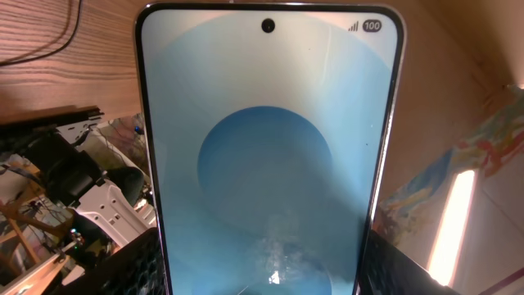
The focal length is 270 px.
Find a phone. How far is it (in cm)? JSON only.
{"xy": [268, 76], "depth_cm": 7.4}
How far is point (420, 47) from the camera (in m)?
0.78
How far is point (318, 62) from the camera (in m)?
0.07
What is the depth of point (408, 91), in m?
0.82
